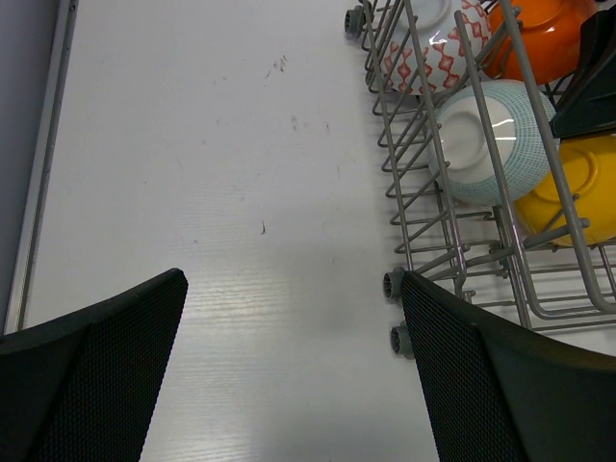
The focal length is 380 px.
- gripper lateral delta to the yellow bowl located at column 589, row 158 (millimetres): right: 244
- fingertips to the red-and-white patterned bowl located at column 439, row 36 (millimetres): 316
- approach-axis distance from the fingertips to the orange bowl located at column 551, row 21 (millimetres): 308
- sideways alignment to the orange bowl located at column 551, row 21 (millimetres): right: 237
- the yellow bowl located at column 589, row 158 observed depth (millimetres): 316
